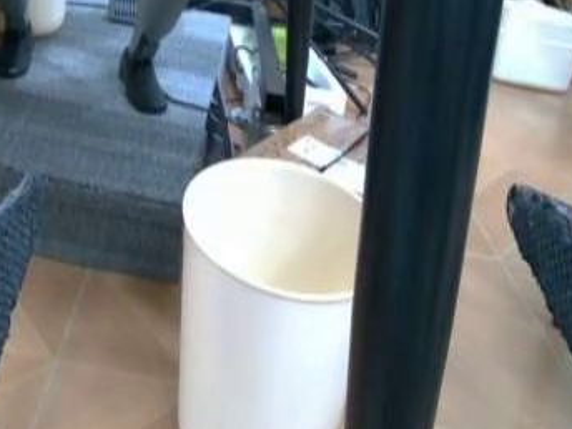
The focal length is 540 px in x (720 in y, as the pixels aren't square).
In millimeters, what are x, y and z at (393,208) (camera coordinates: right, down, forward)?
(46, -2, 247)

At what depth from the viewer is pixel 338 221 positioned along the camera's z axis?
67.6 cm

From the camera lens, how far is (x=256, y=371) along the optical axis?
542 mm

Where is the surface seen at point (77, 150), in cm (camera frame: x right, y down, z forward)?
(-36.9, -8.4, 91.1)

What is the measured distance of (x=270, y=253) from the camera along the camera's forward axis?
706 mm

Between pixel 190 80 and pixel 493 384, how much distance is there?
2.583ft

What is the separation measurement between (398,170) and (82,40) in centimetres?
124.7

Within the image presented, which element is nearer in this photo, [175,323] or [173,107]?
[175,323]

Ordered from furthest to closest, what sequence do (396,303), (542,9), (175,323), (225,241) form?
(542,9) → (175,323) → (225,241) → (396,303)

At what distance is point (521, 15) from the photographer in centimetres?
211.0

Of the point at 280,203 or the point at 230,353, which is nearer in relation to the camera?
the point at 230,353

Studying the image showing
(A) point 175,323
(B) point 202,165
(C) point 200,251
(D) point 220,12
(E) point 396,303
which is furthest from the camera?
(D) point 220,12

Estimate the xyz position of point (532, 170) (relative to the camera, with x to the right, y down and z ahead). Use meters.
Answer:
(0.678, -0.094, 1.593)

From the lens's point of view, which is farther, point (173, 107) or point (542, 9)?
point (542, 9)

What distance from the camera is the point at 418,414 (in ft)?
0.933

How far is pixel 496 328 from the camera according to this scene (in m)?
1.011

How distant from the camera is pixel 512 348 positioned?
0.978 metres

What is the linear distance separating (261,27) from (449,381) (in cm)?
102.5

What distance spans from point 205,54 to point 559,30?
1441 millimetres

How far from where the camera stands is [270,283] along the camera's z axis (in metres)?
0.716

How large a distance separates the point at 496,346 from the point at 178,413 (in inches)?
22.12

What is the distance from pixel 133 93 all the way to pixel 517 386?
0.806 metres

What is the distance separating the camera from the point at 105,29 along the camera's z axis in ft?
4.645
